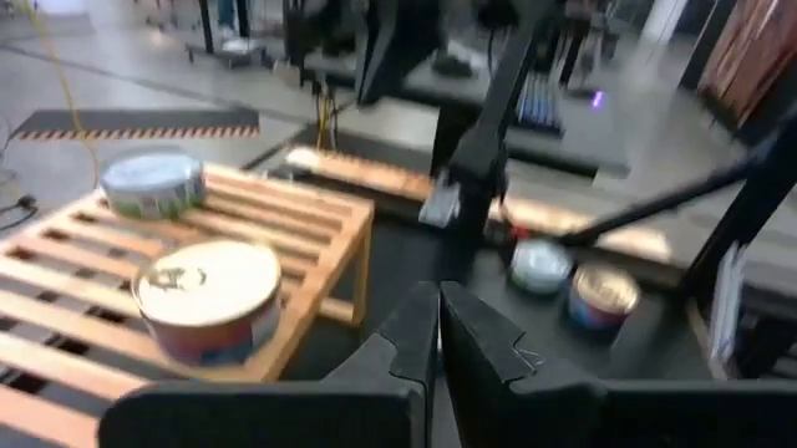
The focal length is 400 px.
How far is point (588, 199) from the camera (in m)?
2.570
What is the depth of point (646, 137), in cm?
361.0
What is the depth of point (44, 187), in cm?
206.5
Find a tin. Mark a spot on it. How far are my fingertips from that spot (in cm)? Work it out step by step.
Where the fingertips would meet: pixel (439, 298), depth ≈ 11.0 cm
Tin: pixel (206, 290), depth ≈ 23.9 cm
Ahead = object depth - fingertip depth = 23.9 - 11.0 = 12.9 cm
Right of the fingertips ≈ -12.7 cm
Down from the fingertips ≈ 1.8 cm
Straight-line distance = √(ahead² + right² + down²) = √(12.9² + (-12.7)² + 1.8²) = 18.2 cm
